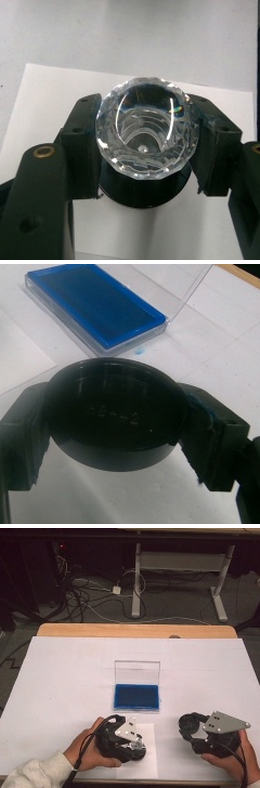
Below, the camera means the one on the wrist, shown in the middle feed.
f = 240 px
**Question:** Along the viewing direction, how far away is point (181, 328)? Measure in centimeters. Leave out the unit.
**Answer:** 27.2

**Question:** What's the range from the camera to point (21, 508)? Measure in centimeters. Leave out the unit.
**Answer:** 12.3

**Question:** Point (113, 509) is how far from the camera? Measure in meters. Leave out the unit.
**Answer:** 0.138

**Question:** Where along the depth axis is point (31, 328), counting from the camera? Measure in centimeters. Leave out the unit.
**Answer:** 21.0

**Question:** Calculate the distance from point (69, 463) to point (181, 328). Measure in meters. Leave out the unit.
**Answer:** 0.196

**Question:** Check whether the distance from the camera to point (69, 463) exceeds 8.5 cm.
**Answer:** yes

